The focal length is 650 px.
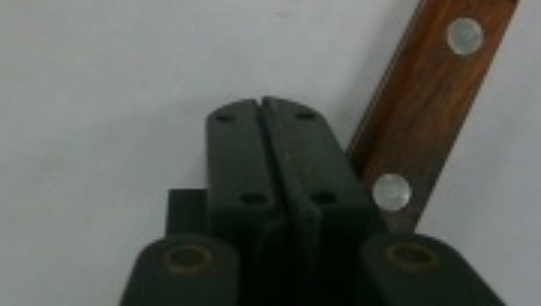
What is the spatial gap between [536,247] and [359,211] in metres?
0.057

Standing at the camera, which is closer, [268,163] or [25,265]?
[268,163]

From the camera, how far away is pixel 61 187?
108 millimetres

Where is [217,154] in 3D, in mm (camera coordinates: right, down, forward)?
(-7, 0, 84)

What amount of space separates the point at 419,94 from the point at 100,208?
55 mm

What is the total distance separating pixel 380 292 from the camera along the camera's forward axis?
0.217 feet

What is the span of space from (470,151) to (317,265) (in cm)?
5.2

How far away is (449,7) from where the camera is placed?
106 millimetres

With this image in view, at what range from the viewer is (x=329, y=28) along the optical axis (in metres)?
0.111

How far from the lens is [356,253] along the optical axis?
76 mm

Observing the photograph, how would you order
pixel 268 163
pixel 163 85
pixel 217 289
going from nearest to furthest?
pixel 217 289 → pixel 268 163 → pixel 163 85

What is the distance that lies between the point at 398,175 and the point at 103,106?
0.049 m

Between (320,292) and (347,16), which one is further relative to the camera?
(347,16)

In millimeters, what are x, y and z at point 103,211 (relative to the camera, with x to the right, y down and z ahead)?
(-28, 10, 109)

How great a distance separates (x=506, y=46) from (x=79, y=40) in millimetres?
72

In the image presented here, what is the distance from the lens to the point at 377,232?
7.7cm

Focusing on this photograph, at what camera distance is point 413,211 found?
98 millimetres

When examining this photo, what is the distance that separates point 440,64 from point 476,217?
3.2 cm

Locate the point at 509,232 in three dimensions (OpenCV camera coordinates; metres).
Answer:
(0.041, 0.013, 0.118)

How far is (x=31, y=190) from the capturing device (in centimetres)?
10.7

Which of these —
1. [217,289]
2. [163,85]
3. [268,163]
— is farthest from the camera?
[163,85]

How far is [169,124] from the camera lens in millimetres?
109

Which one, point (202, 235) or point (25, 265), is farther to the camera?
point (25, 265)
